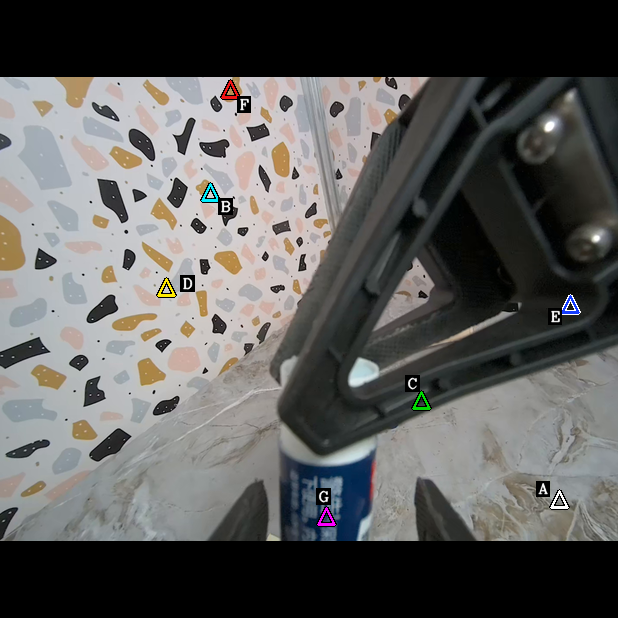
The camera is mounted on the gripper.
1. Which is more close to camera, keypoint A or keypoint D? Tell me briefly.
Should be keypoint A.
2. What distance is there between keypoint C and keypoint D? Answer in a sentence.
It's about 23.4 inches.
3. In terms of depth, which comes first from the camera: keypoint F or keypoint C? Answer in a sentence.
Keypoint C is nearer the lens.
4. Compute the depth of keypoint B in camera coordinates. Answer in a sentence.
I'd estimate 24.1 inches.
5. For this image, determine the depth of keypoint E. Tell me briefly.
Around 2.2 inches.
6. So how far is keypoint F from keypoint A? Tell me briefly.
Around 31.0 inches.
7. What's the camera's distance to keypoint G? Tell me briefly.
Roughly 2.5 inches from the viewpoint.
